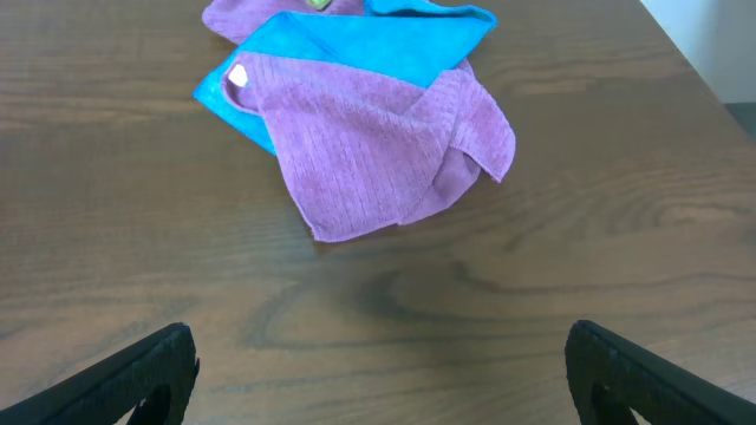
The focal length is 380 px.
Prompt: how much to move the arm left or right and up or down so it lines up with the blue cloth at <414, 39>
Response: 3.7 centimeters to the right, 6.8 centimeters up

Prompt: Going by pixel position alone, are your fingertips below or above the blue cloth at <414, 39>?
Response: below

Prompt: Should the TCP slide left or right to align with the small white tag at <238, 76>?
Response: left

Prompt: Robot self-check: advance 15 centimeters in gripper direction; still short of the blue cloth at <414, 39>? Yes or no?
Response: yes

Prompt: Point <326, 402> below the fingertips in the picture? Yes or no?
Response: yes

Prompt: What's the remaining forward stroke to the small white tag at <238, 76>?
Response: about 31.2 centimeters

